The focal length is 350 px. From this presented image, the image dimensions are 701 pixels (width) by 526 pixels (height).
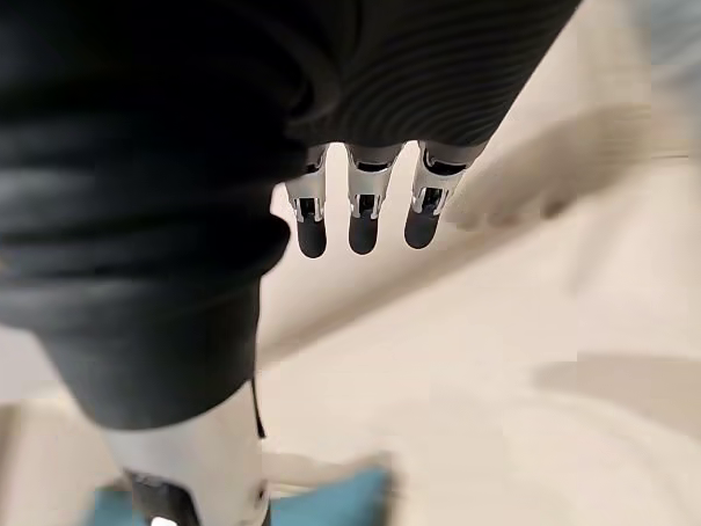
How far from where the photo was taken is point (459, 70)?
6.6 centimetres

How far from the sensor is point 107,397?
55 mm

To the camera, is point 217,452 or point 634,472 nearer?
point 217,452

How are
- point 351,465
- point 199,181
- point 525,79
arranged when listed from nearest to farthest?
point 199,181, point 525,79, point 351,465

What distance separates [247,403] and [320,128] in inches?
2.30

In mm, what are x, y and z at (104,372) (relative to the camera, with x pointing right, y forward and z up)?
(-38, 53, -17)

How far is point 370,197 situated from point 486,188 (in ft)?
0.37

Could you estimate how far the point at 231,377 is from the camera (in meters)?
0.06

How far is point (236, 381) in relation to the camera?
65 millimetres

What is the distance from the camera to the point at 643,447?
0.19 meters

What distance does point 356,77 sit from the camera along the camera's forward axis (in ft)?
0.21

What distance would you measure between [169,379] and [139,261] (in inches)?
0.82

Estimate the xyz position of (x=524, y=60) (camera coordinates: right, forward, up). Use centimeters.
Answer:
(3.2, 6.7, 3.7)

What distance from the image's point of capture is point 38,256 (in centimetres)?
4.6

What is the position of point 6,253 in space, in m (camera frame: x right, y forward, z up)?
(-0.046, 0.046, 0.001)

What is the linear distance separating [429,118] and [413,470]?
0.29 meters

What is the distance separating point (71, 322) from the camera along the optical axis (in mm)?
48

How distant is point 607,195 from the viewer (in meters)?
0.24

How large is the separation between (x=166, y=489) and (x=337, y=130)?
0.264 ft

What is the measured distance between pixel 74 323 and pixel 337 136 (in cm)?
6.0

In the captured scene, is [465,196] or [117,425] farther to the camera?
[465,196]

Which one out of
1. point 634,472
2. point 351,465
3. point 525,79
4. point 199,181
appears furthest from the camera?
point 351,465

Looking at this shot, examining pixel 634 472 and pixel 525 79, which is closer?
pixel 525 79
